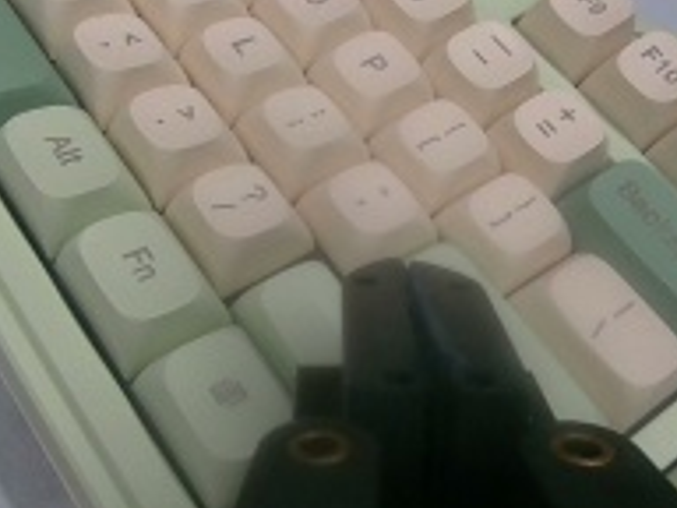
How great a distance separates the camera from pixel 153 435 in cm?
10.5

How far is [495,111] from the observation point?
0.139m

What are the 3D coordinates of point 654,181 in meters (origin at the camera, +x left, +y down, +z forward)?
(-0.054, -0.012, 0.132)

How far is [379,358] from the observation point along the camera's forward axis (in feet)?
0.272

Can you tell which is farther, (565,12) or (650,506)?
(565,12)

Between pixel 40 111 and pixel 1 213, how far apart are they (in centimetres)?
1.7

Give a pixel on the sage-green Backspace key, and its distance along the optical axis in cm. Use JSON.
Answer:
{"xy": [664, 259], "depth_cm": 12.4}

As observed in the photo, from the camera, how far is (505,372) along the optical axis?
0.079 meters

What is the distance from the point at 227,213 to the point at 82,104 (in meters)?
0.036

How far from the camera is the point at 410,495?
0.255 feet

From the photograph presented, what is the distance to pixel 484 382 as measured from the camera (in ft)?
0.255

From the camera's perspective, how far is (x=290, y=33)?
0.144 m

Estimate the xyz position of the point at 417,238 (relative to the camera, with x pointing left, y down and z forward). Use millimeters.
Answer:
(-13, -2, 122)

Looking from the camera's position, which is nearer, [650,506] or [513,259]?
[650,506]

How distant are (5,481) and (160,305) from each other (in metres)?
0.040

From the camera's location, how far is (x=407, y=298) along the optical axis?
0.093 meters

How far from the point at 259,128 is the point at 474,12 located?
5.1 centimetres

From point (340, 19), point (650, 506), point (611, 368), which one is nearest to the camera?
point (650, 506)
